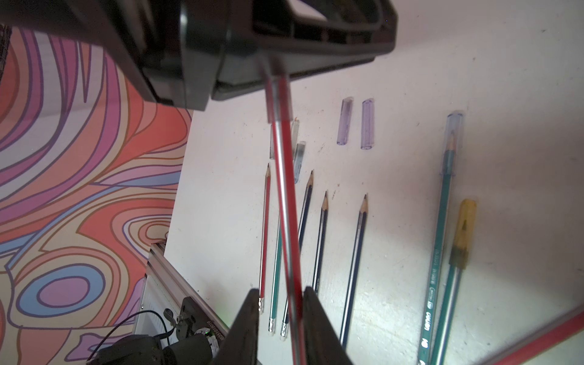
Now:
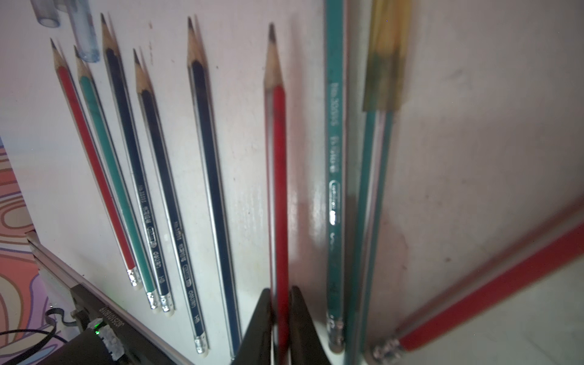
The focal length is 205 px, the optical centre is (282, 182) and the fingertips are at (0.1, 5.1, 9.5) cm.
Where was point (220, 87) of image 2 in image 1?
[371, 224]
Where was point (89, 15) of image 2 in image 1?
[300, 165]
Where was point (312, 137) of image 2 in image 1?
[420, 263]
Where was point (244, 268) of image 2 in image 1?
[359, 319]
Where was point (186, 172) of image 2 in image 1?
[334, 253]
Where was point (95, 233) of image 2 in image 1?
[232, 265]
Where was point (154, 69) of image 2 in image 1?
[332, 201]
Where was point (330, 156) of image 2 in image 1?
[431, 276]
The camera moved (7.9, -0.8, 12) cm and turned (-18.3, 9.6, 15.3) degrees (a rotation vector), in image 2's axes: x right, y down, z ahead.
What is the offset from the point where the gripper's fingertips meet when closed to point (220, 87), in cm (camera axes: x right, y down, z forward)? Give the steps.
Match in image 1: (371, 224)
Lens distortion: small
Without the rotation = (371, 224) rotated by (18.3, -9.6, -15.3) degrees = (332, 139)
Disparity in x = 332 - 220 = 112 px
Pixels from centre = 332 - 282 = 50 px
Depth = (focal length · move right - pixels from centre · move ahead) / disparity = (205 · 7.9 - 50 · 12) / 112 = (1619.5 - 600) / 112 = 1019.5 / 112 = 9.1 cm
Right of the camera ≈ -2.8 cm
Down from the camera ≈ -3.9 cm
Offset = (right, down, depth) - fingertips = (-2.8, -3.9, 9.1) - (0.1, 5.1, 9.5) = (-2.9, -9.0, -0.4) cm
If I closed now, would that point be between the fingertips? no
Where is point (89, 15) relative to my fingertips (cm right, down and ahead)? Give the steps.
Match in image 1: (300, 165)
Lens distortion: small
Without the rotation = (300, 165) rotated by (18.3, -9.6, -15.3) degrees = (251, 96)
Disparity in x = 251 - 89 = 162 px
Pixels from centre = 251 - 282 = -31 px
Depth = (focal length · move right - pixels from centre · move ahead) / disparity = (205 · 7.9 - (-31) · 12) / 162 = (1619.5 - (-372)) / 162 = 1991.5 / 162 = 12.3 cm
Right of the camera ≈ -11.7 cm
Down from the camera ≈ -9.4 cm
Offset = (right, down, depth) - fingertips = (-11.7, -9.4, 12.3) - (0.1, 5.1, 9.5) = (-11.8, -14.5, 2.8) cm
If I closed now, would that point be between the fingertips? no
